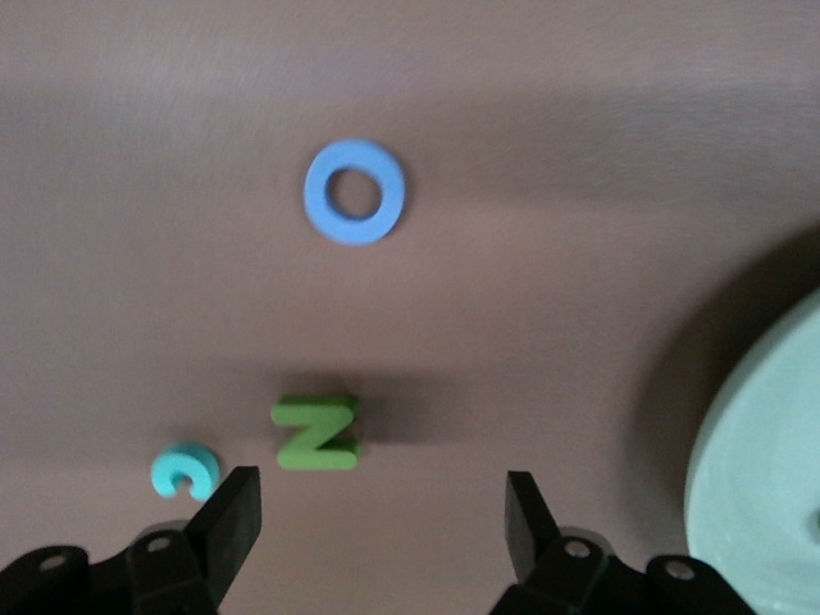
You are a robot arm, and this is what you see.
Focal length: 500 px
To center the gripper on the green plate seen at x=770, y=487, go left or right? Reply in plain English.
Answer:
Right, that's it.
How far in front of the end effector tip, along its axis, is the green plate seen at x=770, y=487, in millimeters? Reply in plain English.
Answer:
Approx. 33 mm.
